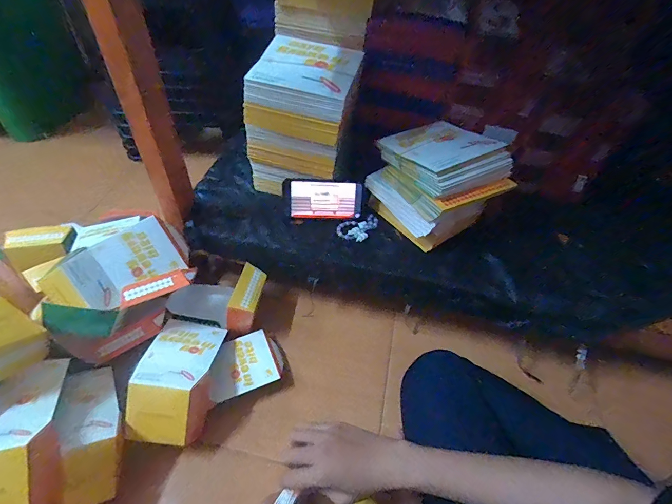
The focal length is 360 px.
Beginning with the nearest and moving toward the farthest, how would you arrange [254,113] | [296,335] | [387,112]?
[254,113] → [296,335] → [387,112]

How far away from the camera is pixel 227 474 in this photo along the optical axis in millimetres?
545

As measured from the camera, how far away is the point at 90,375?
0.563 meters

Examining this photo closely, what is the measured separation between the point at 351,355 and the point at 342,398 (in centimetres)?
8.3

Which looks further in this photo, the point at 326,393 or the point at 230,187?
the point at 230,187

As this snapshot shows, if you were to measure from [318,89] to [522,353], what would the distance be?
2.045ft

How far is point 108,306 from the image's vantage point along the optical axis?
56.5cm

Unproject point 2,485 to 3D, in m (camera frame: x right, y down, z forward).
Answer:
(-0.366, 0.257, 0.391)

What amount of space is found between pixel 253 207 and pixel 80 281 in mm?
313

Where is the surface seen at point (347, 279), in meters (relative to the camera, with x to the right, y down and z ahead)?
(0.025, 0.057, 0.739)

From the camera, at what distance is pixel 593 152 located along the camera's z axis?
620 mm

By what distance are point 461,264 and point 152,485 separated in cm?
63.6

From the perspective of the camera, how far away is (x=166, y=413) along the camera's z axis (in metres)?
0.517

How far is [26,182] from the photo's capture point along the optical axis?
0.952 m

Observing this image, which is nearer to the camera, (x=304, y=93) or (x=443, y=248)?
(x=304, y=93)

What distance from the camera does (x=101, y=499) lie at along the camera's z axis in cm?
48.7

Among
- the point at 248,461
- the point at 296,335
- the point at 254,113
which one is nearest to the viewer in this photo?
the point at 248,461

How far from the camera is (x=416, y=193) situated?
63.1cm

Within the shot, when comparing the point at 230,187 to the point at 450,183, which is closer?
the point at 450,183

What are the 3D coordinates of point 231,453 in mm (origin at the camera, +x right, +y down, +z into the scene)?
(-166, 320, 566)

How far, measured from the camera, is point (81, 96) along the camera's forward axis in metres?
1.038

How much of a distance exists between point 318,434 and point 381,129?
0.687m

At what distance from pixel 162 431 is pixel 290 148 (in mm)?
513
